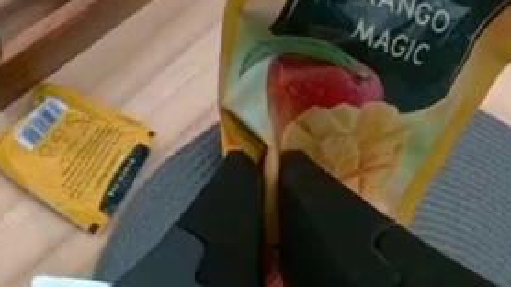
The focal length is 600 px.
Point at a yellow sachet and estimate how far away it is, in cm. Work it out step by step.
Pixel: (72, 149)
Opposite edges: (26, 118), (129, 187)
Apparent span = sqrt((129 - 26)**2 + (187 - 118)**2) = 124 px
Actual span ~ 6.4 cm
Distance from the camera = focal length * actual span / apparent span = 600 * 6.4 / 124 = 31.0 cm
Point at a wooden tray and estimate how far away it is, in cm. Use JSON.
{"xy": [15, 0], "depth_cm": 35.3}
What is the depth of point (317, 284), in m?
0.07
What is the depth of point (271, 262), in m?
0.10
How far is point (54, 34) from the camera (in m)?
0.31
